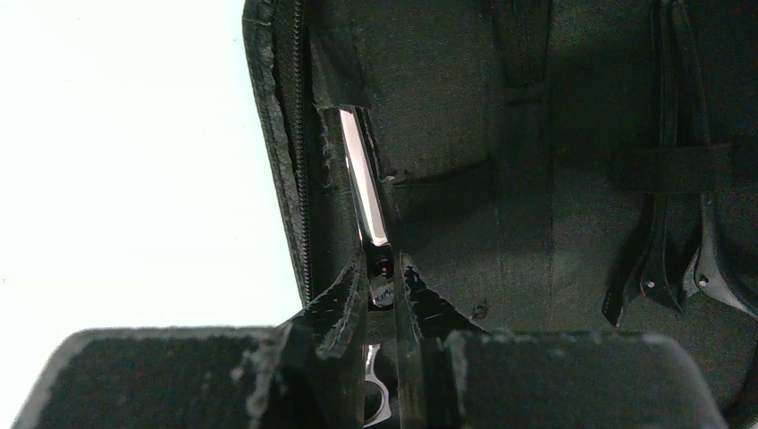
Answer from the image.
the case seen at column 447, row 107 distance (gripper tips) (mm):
63
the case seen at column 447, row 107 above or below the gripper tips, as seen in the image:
above
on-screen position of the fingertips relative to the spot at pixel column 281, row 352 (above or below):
above
